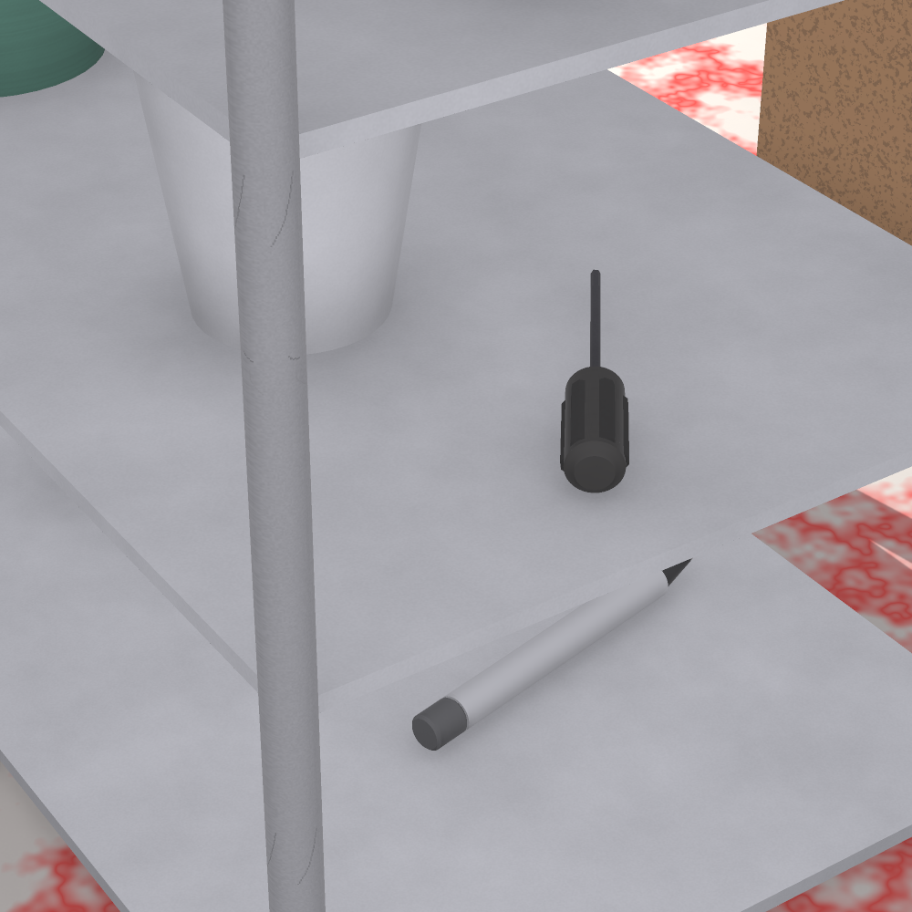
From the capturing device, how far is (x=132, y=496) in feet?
2.239

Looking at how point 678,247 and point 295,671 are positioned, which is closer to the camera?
point 295,671

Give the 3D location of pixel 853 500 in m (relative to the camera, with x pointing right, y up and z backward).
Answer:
(0.156, -0.017, -0.965)

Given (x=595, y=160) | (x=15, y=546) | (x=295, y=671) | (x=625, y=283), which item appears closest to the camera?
(x=295, y=671)

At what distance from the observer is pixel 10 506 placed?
3.112 feet

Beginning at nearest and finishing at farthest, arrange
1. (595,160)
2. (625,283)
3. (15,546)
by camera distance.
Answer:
(625,283)
(595,160)
(15,546)

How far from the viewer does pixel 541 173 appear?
84.8 cm

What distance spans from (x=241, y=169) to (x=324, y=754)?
0.348 meters

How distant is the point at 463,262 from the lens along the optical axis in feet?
2.610

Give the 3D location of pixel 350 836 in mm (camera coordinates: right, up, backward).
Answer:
(-34, -123, -793)

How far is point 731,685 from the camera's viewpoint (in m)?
0.859

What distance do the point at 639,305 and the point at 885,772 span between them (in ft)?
0.597

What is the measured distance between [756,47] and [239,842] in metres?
0.677

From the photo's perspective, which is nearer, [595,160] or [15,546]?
[595,160]

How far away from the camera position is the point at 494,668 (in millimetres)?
845

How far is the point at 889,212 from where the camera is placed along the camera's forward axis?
113.3 centimetres

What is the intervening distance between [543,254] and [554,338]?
0.053 meters

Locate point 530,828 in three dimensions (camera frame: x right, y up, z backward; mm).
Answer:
(24, -121, -797)

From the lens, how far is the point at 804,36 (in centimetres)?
113.2

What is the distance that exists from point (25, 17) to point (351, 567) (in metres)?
0.324

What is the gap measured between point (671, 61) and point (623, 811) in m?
0.605

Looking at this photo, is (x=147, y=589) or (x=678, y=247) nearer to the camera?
(x=678, y=247)

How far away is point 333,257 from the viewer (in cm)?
72.5
